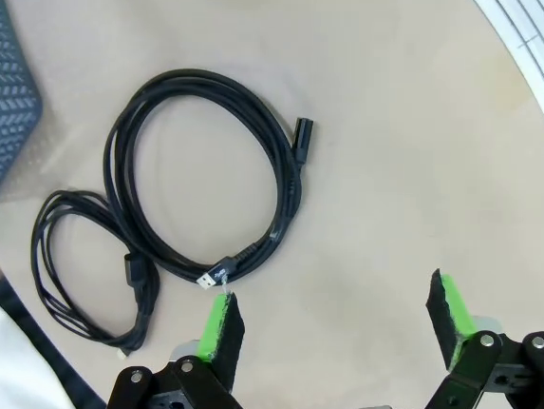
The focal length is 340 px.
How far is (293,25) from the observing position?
22.8 centimetres

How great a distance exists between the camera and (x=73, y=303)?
345 mm

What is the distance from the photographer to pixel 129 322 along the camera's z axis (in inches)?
13.00

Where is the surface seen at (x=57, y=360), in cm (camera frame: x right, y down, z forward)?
(-32.8, 23.1, 41.3)

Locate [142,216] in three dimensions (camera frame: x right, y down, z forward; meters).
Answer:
(-0.113, 0.010, 0.288)

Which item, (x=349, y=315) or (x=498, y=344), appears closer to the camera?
(x=498, y=344)

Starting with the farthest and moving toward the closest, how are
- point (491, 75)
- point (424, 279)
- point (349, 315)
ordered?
point (349, 315) → point (424, 279) → point (491, 75)

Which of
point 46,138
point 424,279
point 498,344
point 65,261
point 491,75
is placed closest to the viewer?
point 498,344

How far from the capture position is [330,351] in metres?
0.288

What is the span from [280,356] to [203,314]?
8.2 cm

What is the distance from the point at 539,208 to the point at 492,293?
0.271 ft

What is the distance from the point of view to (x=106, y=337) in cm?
33.4

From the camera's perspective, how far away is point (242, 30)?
0.776 feet

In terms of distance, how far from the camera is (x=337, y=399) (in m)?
0.301

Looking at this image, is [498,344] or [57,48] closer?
[498,344]

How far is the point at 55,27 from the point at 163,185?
8.19 inches

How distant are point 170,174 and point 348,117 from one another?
5.86 inches

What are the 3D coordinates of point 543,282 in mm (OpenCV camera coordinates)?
(240, 67, 232)

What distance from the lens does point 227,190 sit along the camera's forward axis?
27.0cm

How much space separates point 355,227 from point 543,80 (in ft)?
1.036

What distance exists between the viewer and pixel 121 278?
1.039 ft

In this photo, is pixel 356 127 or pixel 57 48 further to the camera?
pixel 57 48

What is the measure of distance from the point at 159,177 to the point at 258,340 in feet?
0.556
